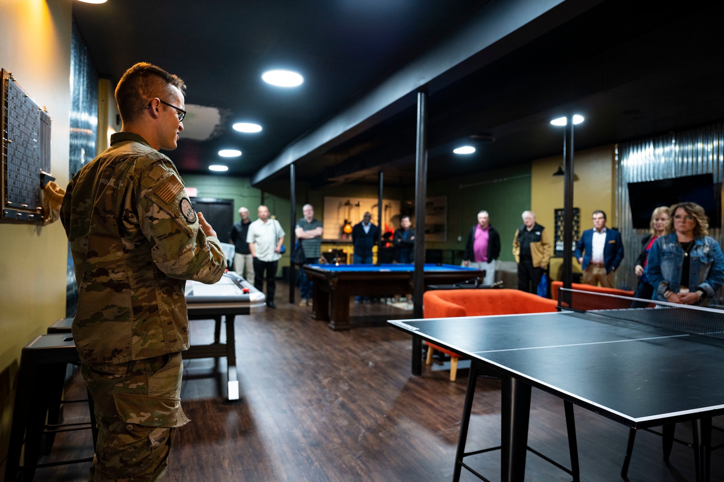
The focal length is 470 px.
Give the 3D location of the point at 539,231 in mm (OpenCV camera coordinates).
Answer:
(2931, -161, 7766)

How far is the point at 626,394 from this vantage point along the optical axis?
135 cm

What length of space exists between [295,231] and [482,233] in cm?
317

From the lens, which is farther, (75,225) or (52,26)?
(52,26)

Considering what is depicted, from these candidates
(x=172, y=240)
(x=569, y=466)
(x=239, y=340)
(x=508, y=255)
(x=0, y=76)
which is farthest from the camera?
(x=508, y=255)

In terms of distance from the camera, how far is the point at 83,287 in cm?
142

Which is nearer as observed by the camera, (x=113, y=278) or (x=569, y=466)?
(x=113, y=278)

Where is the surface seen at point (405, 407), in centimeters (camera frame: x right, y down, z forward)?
(30, 114, 325)

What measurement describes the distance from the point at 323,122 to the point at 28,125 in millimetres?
4557

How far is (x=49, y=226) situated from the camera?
2799 millimetres

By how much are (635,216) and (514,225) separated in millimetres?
2895

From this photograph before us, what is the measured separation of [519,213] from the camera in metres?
9.99

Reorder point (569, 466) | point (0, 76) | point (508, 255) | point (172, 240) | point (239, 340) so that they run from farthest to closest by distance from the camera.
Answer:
1. point (508, 255)
2. point (239, 340)
3. point (569, 466)
4. point (0, 76)
5. point (172, 240)

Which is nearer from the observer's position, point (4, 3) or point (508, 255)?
point (4, 3)

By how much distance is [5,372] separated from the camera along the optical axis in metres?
2.02

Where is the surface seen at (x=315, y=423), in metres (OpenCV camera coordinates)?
(-0.29, 1.14, 2.96)

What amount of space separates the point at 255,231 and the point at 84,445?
4.94 metres

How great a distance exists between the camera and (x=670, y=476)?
232 cm

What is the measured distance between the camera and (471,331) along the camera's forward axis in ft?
7.25

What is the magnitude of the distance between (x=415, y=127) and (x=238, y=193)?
292 inches

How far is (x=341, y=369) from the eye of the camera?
13.6 feet

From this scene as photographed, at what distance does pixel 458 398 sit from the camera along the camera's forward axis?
11.3 feet

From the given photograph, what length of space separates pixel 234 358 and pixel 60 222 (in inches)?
59.8
